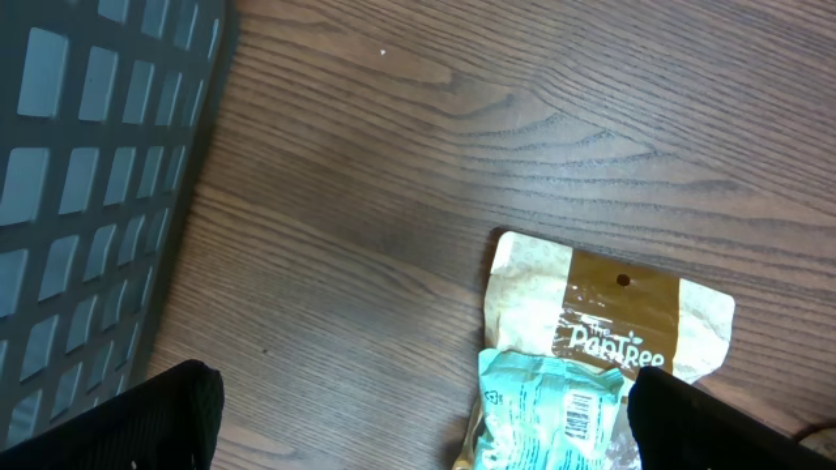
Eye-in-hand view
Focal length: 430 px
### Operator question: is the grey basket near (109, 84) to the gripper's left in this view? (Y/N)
Y

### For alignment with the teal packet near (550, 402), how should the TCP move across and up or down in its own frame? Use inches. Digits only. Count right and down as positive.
(2.9, 4.5)

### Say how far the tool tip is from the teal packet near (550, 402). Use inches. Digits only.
6.7

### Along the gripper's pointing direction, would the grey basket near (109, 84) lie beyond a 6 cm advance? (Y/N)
Y

